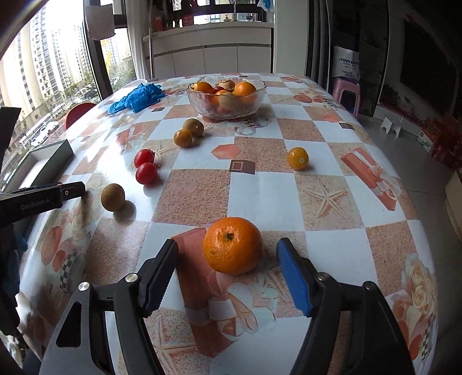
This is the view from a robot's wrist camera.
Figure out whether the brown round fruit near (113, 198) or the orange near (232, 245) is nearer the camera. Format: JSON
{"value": "orange"}

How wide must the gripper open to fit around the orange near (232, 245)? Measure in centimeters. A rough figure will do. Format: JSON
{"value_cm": 4}

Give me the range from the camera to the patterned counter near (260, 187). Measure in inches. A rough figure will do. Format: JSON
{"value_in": 6}

